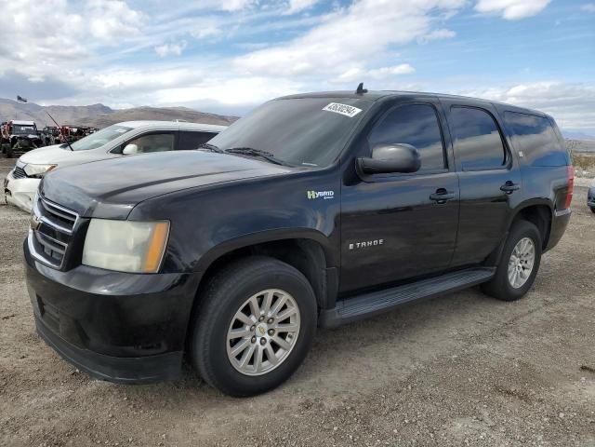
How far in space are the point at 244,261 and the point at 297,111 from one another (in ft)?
5.10

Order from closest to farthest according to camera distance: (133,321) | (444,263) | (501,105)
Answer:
(133,321) < (444,263) < (501,105)

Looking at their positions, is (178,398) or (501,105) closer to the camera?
(178,398)

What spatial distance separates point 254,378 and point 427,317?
6.96 ft

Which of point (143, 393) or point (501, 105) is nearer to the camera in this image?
point (143, 393)

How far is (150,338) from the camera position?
2.54m

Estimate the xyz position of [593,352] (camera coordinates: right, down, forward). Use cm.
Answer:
(235, 102, 393)

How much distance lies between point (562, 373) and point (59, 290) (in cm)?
336

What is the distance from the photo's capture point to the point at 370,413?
292cm

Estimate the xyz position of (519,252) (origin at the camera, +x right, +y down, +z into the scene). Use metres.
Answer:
(2.19, 0.29, 4.91)

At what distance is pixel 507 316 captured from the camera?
15.1 ft

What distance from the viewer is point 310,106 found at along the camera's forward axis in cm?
390

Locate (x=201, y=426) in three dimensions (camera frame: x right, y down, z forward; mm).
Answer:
(-525, 1109, 2707)

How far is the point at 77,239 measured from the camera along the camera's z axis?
259cm

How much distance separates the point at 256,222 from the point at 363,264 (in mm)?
962

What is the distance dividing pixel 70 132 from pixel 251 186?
790 inches

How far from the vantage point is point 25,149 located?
2114 centimetres

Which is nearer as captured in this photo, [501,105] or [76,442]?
[76,442]

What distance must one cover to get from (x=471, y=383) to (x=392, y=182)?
1451 mm

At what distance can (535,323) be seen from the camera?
4.48 meters

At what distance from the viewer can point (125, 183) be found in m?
2.79

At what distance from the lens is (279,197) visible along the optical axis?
291 centimetres

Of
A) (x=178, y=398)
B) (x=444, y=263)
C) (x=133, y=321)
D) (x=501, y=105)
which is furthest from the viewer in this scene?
(x=501, y=105)
